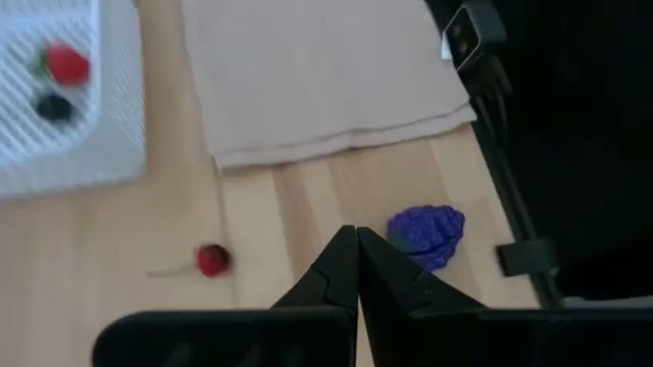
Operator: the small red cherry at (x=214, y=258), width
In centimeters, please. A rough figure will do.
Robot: About 2 centimeters, judging by the image.
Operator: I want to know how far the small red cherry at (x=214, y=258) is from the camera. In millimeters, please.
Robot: 234 millimeters.
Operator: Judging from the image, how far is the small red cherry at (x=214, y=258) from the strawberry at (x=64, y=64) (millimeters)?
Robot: Straight line: 194 millimeters.
